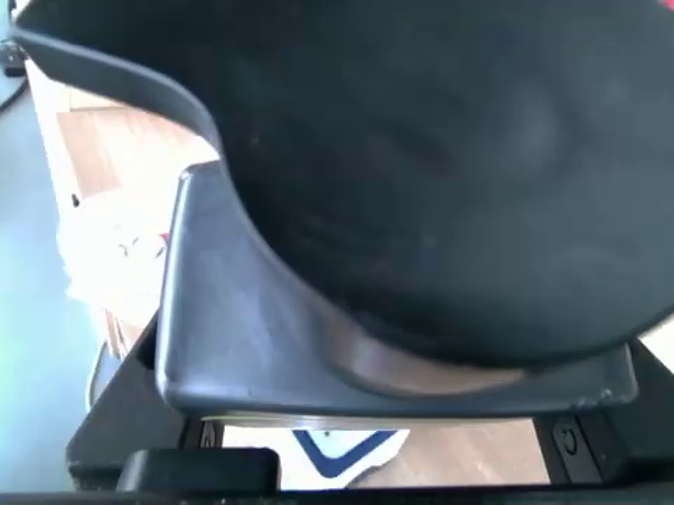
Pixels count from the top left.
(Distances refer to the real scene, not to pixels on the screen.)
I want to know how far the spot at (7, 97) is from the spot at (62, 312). Approximately 115.6 centimetres
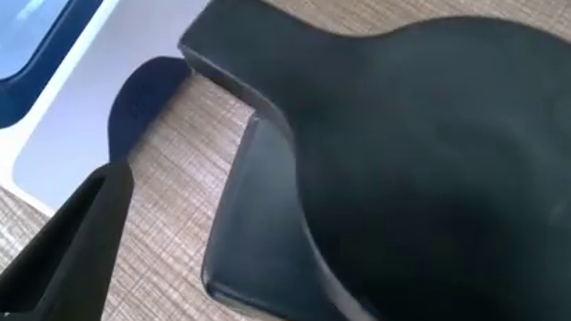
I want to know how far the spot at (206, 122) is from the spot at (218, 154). Approximately 1.5 centimetres
